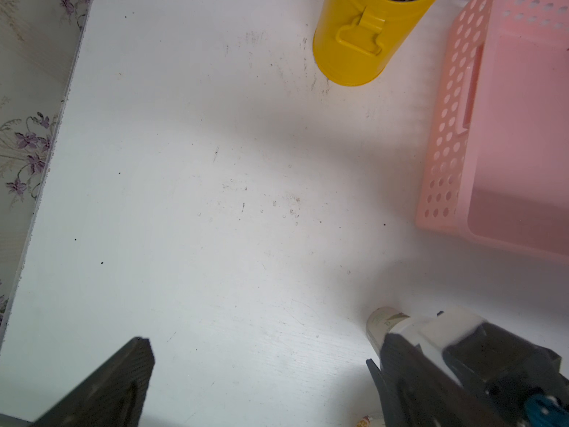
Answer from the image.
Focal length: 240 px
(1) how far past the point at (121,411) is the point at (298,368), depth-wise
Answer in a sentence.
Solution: That's about 8.0 inches.
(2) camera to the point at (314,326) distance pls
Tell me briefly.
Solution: Estimated at 11.1 inches.
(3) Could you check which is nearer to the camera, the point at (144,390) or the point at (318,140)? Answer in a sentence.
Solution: The point at (144,390) is closer.
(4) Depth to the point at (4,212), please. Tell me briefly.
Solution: 10.7 inches.
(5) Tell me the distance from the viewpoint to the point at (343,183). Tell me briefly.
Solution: Approximately 11.3 inches.
